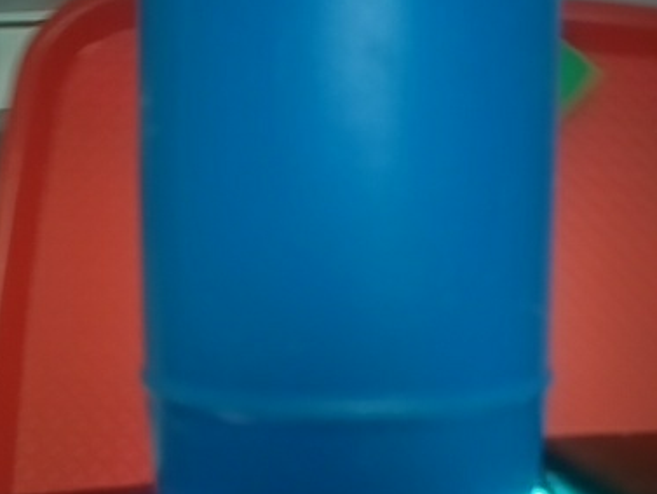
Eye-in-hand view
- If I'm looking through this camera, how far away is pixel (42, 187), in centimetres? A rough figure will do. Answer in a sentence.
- Pixel (42, 187) sits 27 centimetres from the camera.
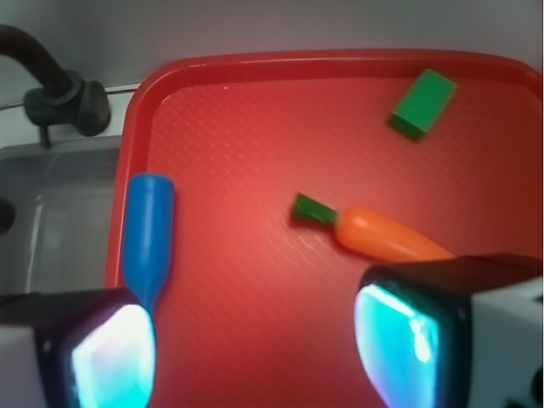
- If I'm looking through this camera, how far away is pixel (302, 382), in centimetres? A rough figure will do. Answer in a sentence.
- Pixel (302, 382) sits 19 centimetres from the camera.
